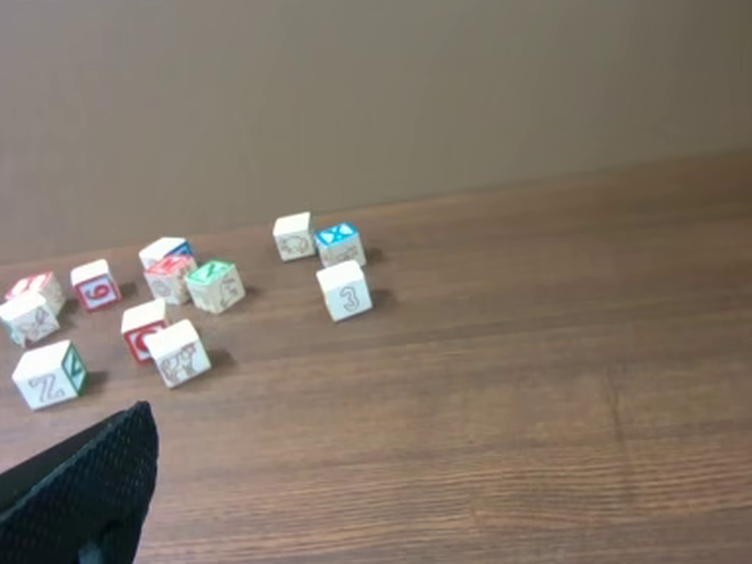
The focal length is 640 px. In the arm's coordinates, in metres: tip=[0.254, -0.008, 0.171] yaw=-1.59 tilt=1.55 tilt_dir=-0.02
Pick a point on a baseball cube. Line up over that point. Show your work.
Baseball cube: at (48, 376)
Going straight down, the gripper lands: below the picture
Gap right in the picture ~ -0.308 m
Gap up in the picture ~ 0.261 m
Picture right, in the arm's axes = (cos(yaw), sin(yaw)) = (cos(-1.59), sin(-1.59)) = (-0.019, -1.000)
Picture up, in the arm's axes = (-sin(yaw), cos(yaw)) = (1.000, -0.019)
Move = gap right * picture right + gap up * picture up = -0.308 * (-0.019, -1.000) + 0.261 * (1.000, -0.019) = (0.267, 0.303) m
New position = tip + move = (0.254, -0.008) + (0.267, 0.303) = (0.521, 0.295) m
Length of the move = sqrt(0.267**2 + 0.303**2) = 0.404 m
Lined up to begin with (within 0.02 m)? 0.404 >= 0.02, so no
